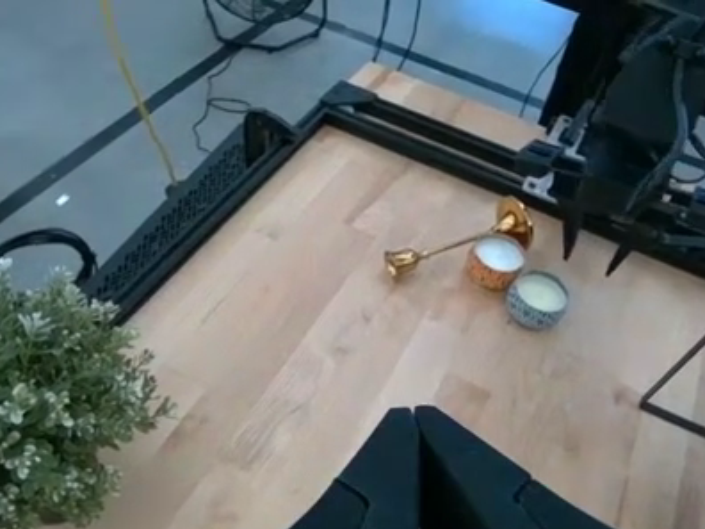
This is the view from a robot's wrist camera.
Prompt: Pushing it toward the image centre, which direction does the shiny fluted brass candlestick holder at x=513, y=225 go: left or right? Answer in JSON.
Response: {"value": "left"}

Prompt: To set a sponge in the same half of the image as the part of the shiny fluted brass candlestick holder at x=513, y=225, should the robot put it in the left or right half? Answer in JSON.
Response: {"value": "right"}

